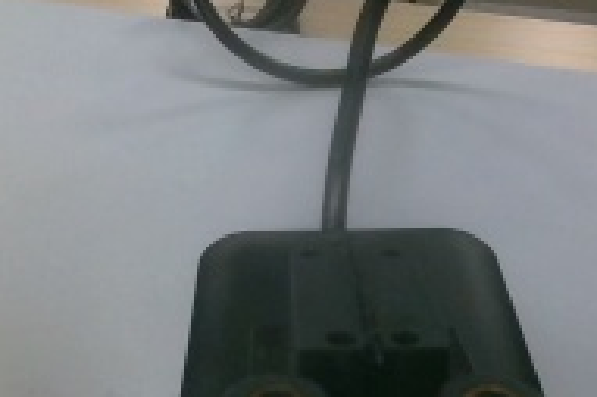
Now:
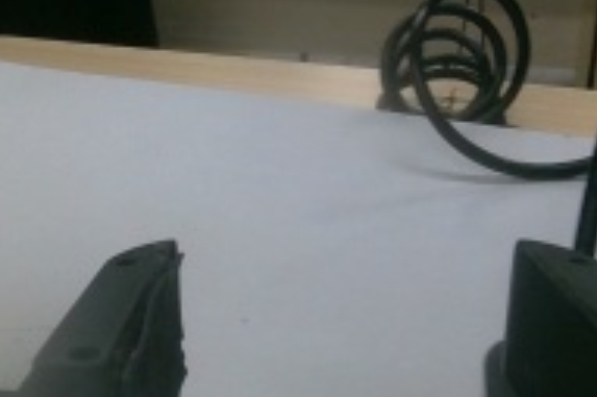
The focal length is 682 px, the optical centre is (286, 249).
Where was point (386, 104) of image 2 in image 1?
[174, 12]
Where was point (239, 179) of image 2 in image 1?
[0, 92]
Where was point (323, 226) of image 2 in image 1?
[90, 140]
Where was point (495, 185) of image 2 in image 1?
[278, 93]
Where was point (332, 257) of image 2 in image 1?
[97, 173]
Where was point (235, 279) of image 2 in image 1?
out of view
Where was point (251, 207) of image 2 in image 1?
[11, 122]
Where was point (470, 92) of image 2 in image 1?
out of view
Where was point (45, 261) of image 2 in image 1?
out of view
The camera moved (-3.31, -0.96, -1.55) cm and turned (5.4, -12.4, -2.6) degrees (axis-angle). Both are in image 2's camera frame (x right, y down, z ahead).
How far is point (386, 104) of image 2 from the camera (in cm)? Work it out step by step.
In image 1: (174, 12)
Lens distortion: small
Corrected for the turn = (174, 12) rotated by (-5.4, 12.4, 2.6) degrees = (333, 83)
Parallax in x = 333 - 386 = -53 px
Pixels from centre = 333 - 286 = 47 px
Depth = (focal length × move right - pixels from centre × move ahead) / parallax = (682 × (-3.31) - 47 × (-1.55)) / (-53) = (-2257.42 - (-72.85)) / (-53) = -2184.57 / (-53) = 41.2 cm
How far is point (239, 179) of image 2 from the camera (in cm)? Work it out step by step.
In image 1: (0, 92)
Lens distortion: small
Corrected for the turn = (0, 92) rotated by (-5.4, 12.4, 2.6) degrees = (170, 158)
Parallax in x = 170 - 239 = -69 px
Pixels from centre = 170 - 286 = -116 px
Depth = (focal length × move right - pixels from centre × move ahead) / parallax = (682 × (-3.31) - (-116) × (-1.55)) / (-69) = (-2257.42 - 179.8) / (-69) = -2437.22 / (-69) = 35.3 cm
